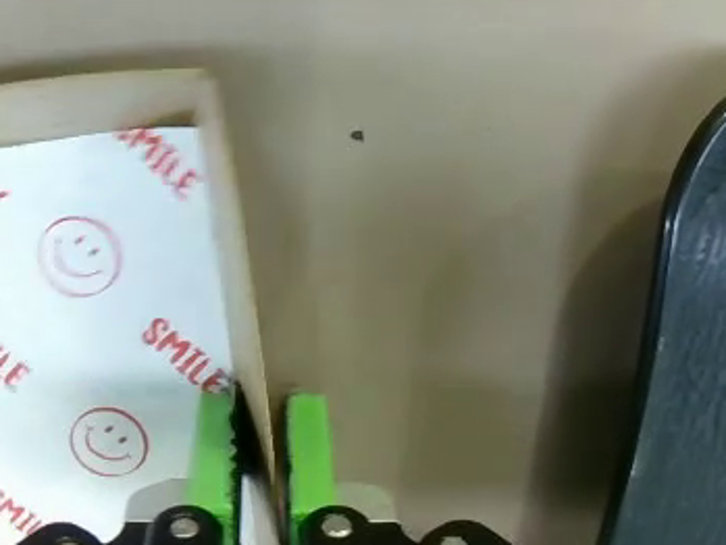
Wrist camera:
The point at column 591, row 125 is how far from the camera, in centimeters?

14.8 cm.

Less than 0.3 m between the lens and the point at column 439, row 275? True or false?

True.

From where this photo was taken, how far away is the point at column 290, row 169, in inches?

5.7 in.

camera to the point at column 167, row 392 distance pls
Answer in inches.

6.0 in.

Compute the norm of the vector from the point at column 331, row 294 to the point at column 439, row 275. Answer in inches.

0.9 in.

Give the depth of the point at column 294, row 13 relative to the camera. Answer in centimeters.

13.8 cm.

